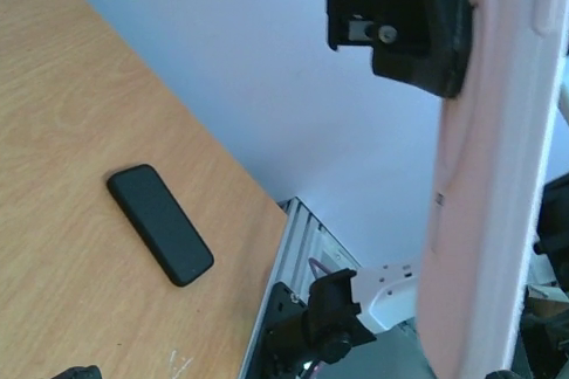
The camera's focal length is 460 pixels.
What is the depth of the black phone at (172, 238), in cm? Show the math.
True size ≈ 14.9 cm
Edge pixels: (125, 170), (198, 276)
Size in pixels = √((198 − 125)² + (276 − 170)²) = 129 px
Distance from the camera = focal length × true size / size in pixels = 460 × 14.9 / 129 = 53.1 cm
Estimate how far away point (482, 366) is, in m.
0.101
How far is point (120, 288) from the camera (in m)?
0.464
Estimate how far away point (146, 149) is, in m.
0.588
